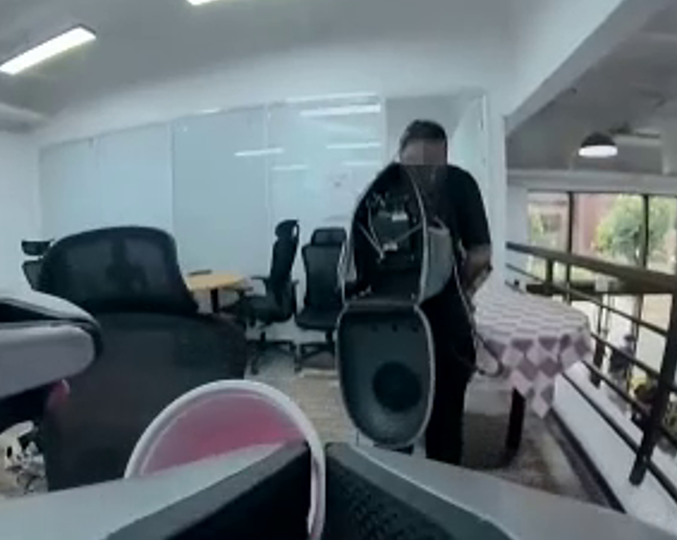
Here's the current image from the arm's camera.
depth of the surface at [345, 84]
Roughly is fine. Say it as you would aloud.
three hundred seventeen centimetres
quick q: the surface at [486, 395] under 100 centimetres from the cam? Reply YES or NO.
NO
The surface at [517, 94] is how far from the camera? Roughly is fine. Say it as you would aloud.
two hundred sixty-five centimetres
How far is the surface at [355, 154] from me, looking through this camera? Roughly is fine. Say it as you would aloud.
three hundred twenty-three centimetres
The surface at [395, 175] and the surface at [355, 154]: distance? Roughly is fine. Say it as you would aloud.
two hundred twenty-seven centimetres
